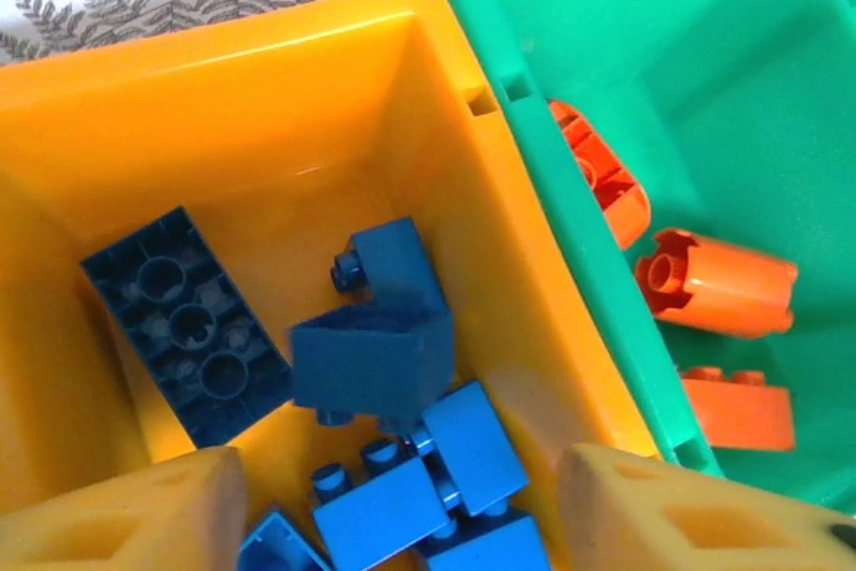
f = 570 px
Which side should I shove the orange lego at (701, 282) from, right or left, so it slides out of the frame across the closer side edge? left
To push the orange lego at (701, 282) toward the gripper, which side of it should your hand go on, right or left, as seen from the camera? right
